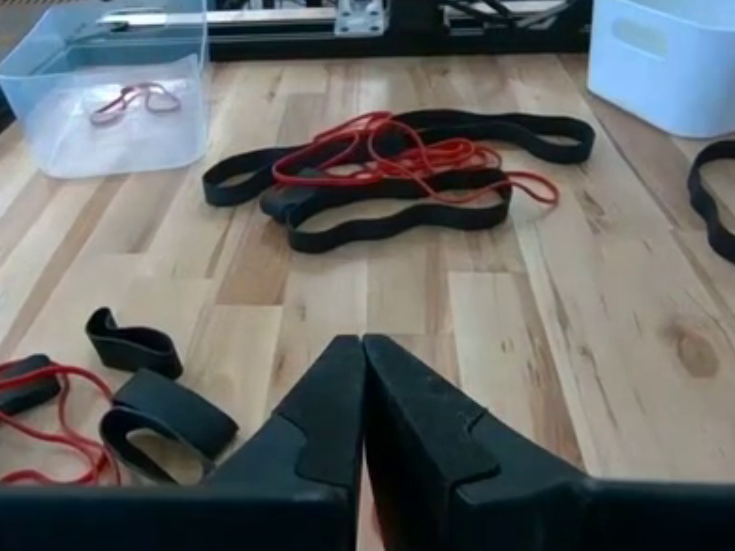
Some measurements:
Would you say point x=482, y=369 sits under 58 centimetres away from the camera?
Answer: yes
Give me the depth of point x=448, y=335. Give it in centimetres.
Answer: roughly 30.5 centimetres
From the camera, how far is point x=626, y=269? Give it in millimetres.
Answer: roughly 345 millimetres
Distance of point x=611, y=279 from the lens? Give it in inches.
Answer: roughly 13.4 inches
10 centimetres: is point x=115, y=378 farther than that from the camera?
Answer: yes
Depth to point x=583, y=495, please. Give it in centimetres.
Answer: roughly 3.9 centimetres
